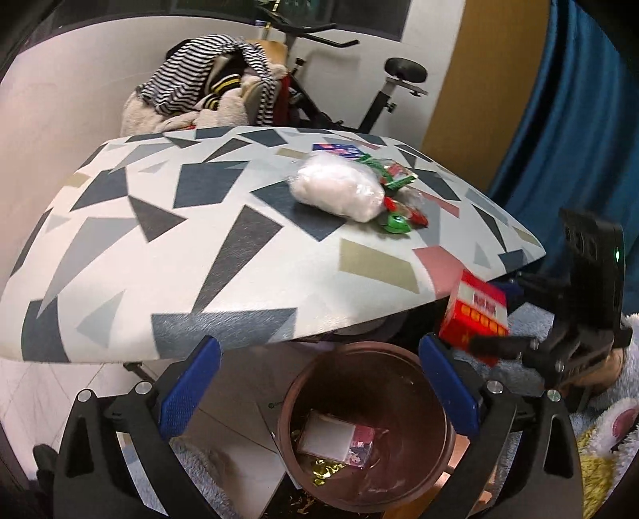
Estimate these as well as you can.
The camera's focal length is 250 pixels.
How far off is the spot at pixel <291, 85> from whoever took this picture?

102 centimetres

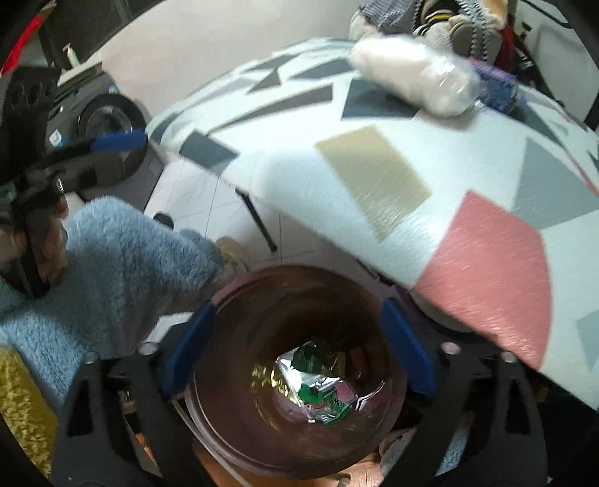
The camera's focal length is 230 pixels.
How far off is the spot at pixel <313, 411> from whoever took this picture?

35 centimetres

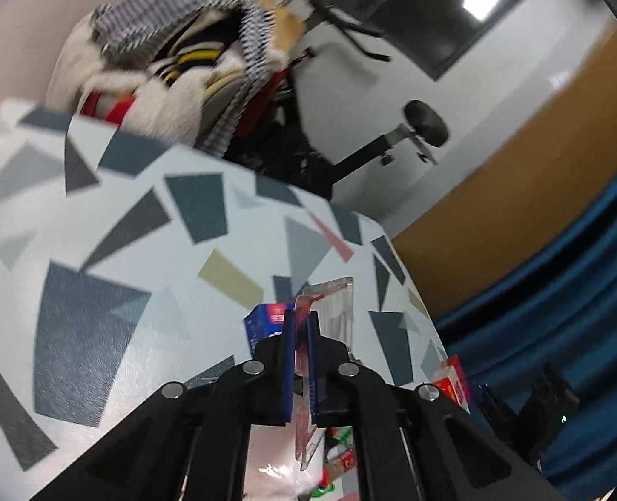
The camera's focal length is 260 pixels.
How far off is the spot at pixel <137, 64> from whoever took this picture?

44 centimetres

